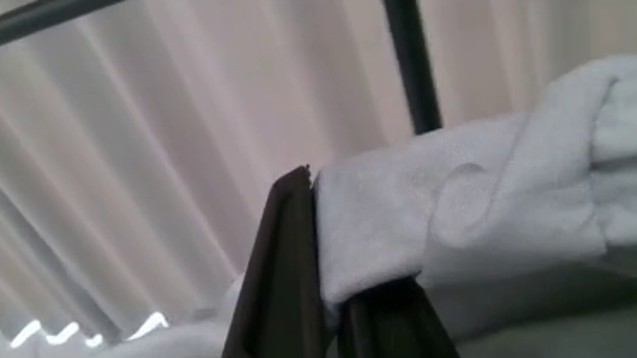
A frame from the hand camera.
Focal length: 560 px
**Question:** How far into the scene is the point at [76, 167], counting from the camera? Use m. Answer in a sentence.
**Answer:** The point at [76, 167] has a depth from the camera of 1.305 m.

**Question:** The point at [88, 298] or the point at [72, 50]: which one is nearer the camera? Answer in a sentence.
**Answer:** When the point at [88, 298] and the point at [72, 50] are compared by distance to the camera, the closer is the point at [72, 50].

**Question:** Distance from camera: which is greater, the point at [353, 77] or the point at [47, 206]? Answer in a sentence.
**Answer:** When the point at [353, 77] and the point at [47, 206] are compared by camera distance, the farther is the point at [47, 206].

**Question:** Can you tell me whether the point at [476, 81] or the point at [31, 26] is closer to the camera? Answer in a sentence.
**Answer:** Weighing the point at [476, 81] against the point at [31, 26] for camera distance, the nearer is the point at [31, 26].

**Question:** How far is the point at [76, 167] to the point at [72, 50]? Use m. Answer in a sentence.
**Answer:** The 3D distance between the point at [76, 167] and the point at [72, 50] comes to 0.312 m.

